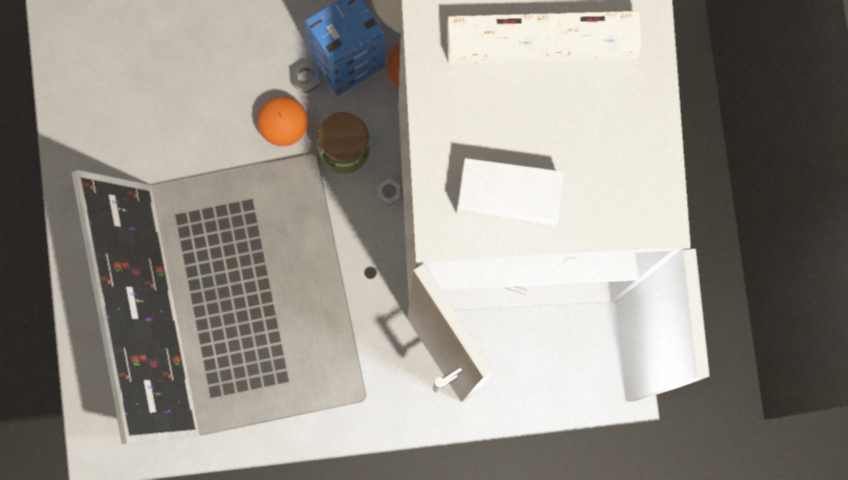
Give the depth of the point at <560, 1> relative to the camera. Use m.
2.00 meters

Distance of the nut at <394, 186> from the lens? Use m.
2.55 meters

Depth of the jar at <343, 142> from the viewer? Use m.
2.47 meters

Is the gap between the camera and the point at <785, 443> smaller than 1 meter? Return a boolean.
False

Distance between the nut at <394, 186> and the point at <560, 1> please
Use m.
0.61 meters

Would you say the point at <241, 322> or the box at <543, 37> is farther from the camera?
The point at <241, 322>

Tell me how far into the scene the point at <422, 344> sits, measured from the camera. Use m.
2.54 meters

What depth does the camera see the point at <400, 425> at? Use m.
2.52 meters

